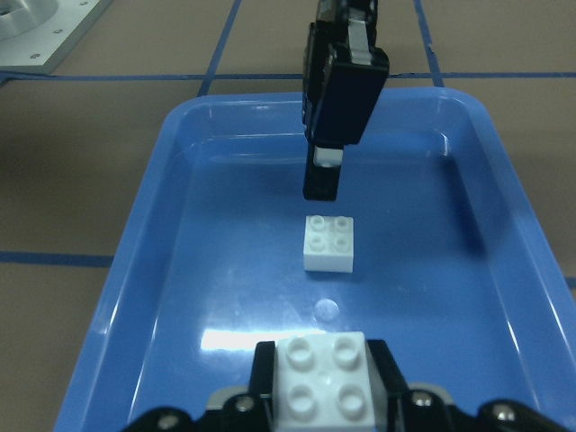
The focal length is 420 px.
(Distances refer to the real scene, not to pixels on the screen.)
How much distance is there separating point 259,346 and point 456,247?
0.609 feet

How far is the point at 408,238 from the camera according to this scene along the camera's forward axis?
0.294 meters

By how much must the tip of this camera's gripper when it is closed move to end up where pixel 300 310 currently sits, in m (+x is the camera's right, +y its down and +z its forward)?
(-0.005, 0.002, 0.103)

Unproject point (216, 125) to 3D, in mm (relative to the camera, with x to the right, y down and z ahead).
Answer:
(-66, -81, 374)

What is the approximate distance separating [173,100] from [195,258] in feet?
0.680

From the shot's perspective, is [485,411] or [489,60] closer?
[485,411]

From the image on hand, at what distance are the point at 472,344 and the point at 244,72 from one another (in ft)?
1.148

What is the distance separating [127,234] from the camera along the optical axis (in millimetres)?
272

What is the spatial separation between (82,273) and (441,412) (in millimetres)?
263

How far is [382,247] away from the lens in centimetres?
29.1

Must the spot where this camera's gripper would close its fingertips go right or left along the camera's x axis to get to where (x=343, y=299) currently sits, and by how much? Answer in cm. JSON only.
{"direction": "right", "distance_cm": 2.2}

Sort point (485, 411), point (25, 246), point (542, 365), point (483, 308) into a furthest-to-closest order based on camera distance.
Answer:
point (25, 246) → point (483, 308) → point (542, 365) → point (485, 411)

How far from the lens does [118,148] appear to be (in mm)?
385

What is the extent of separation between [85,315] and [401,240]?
218mm

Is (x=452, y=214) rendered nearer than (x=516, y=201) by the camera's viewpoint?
No

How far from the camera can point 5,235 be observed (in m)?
0.324

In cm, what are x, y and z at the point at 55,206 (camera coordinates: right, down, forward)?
(-19.1, -0.8, 34.1)

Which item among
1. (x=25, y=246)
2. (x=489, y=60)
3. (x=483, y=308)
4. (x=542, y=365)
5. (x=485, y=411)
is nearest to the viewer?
(x=485, y=411)

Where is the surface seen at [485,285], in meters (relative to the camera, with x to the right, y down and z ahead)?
(0.124, 0.044, 0.266)

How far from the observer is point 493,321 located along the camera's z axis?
9.84 inches

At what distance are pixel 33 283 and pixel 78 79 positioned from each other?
274 millimetres

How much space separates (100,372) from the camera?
8.62 inches

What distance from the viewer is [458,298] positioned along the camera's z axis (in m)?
0.262

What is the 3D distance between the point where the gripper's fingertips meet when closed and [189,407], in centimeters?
10.8

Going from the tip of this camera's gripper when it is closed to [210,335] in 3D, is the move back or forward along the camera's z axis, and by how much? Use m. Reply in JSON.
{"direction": "forward", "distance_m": 0.097}

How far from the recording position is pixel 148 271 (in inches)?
10.72

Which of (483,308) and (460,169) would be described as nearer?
(483,308)
